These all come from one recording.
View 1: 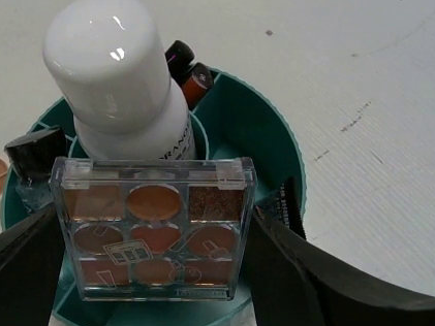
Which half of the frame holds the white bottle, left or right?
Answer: left
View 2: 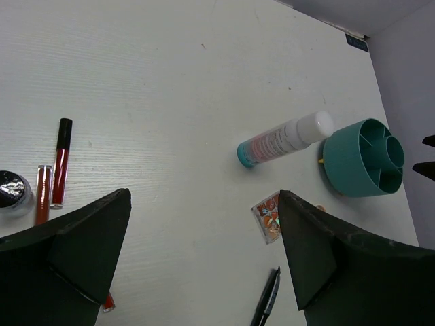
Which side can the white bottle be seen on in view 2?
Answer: right
